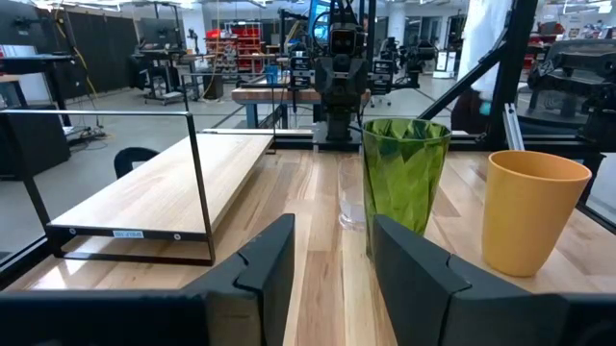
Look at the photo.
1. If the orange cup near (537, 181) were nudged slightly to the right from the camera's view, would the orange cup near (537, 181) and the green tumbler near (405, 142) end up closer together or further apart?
further apart
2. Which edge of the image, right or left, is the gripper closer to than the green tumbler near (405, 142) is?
left
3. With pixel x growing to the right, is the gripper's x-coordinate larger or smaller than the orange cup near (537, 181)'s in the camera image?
smaller
